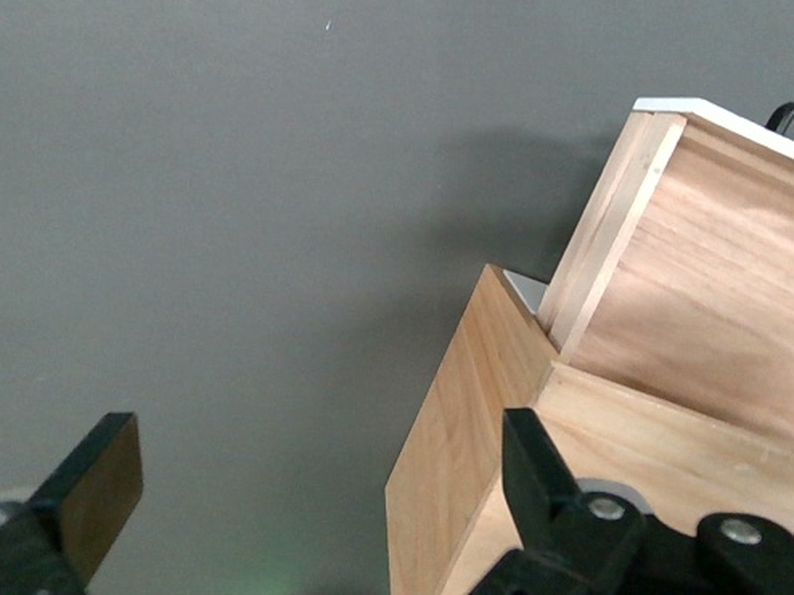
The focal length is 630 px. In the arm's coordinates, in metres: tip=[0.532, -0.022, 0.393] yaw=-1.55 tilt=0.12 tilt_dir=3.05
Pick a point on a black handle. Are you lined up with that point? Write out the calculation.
Black handle: pixel (785, 113)
Where the gripper would land: (357, 193)
Gap right in the image ≈ 0.285 m
Gap up in the image ≈ 0.071 m
Image right, in the arm's axes = (cos(yaw), sin(yaw)) = (cos(-1.55), sin(-1.55)) = (0.021, -1.000)
Image up, in the arm's axes = (-sin(yaw), cos(yaw)) = (1.000, 0.021)
Move = gap right * image right + gap up * image up = 0.285 * (0.021, -1.000) + 0.071 * (1.000, 0.021) = (0.077, -0.284) m
Target = tip + move = (0.532, -0.022) + (0.077, -0.284) = (0.609, -0.306) m
Length of the move = sqrt(0.077^2 + (-0.284)^2) = 0.294 m
Lined up (within 0.02 m)? 0.294 >= 0.02, so no
